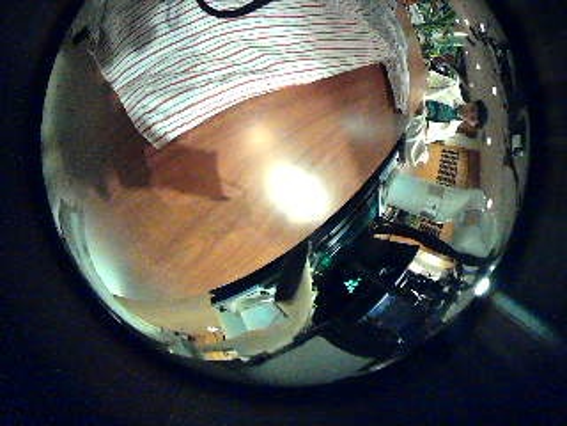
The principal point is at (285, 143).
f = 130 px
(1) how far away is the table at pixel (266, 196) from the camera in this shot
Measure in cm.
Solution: 8.8 centimetres
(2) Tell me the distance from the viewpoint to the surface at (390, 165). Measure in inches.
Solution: 11.7 inches
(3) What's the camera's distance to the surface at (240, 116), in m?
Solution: 0.073 metres
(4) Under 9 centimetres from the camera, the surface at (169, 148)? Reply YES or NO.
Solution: YES
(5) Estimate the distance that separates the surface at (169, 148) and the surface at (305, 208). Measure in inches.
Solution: 4.2 inches
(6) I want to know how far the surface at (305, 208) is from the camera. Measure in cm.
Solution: 10.6 centimetres
